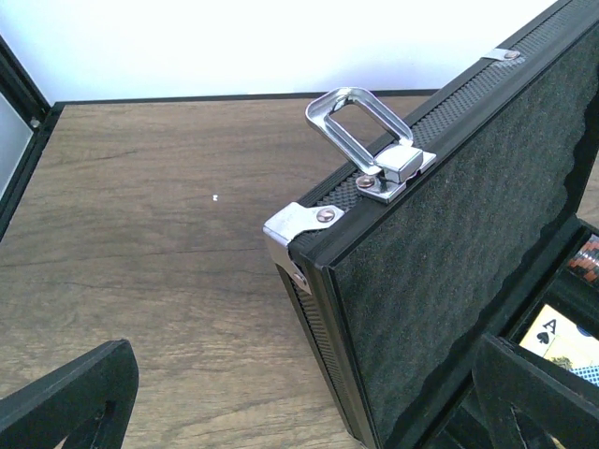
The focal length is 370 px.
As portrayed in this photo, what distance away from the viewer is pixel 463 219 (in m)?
0.20

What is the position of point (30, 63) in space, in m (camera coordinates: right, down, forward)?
(-0.351, -0.211, 0.466)

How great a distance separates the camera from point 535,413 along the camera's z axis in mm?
71

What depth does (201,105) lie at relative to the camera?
48.4cm

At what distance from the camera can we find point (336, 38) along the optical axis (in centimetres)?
46.3

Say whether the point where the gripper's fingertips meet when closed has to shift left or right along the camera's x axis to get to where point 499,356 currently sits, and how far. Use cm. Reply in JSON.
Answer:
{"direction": "right", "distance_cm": 4.4}

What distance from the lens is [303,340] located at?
0.32 metres

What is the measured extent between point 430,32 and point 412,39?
2.3cm

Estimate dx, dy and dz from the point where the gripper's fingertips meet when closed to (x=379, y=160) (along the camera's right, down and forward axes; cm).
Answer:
(2.3, -5.6, 2.0)

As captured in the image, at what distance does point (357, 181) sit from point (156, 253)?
0.29 m

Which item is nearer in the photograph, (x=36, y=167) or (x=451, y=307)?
(x=451, y=307)

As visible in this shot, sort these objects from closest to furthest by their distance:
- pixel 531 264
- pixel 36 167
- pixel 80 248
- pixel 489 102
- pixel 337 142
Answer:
pixel 337 142, pixel 489 102, pixel 531 264, pixel 80 248, pixel 36 167

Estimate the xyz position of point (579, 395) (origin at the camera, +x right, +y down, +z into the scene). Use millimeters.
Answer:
(47, 28, 62)

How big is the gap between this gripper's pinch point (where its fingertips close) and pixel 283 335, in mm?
231

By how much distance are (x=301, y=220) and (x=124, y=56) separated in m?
0.47

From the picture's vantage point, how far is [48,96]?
0.51 metres

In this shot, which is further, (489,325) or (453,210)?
(489,325)

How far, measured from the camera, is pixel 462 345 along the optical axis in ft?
0.90

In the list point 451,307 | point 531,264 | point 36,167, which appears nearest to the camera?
point 451,307

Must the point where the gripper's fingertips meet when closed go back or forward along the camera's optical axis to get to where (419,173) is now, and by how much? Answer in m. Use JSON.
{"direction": "forward", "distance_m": 0.024}

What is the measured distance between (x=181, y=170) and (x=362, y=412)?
33.8 centimetres

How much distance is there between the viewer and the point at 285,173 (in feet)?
1.37

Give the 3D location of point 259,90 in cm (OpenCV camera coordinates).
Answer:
(-6.2, -19.6, 52.1)

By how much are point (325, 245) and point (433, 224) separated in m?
0.09

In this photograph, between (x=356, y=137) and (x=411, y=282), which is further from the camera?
(x=356, y=137)

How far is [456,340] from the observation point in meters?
0.27

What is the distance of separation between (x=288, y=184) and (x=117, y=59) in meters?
0.29
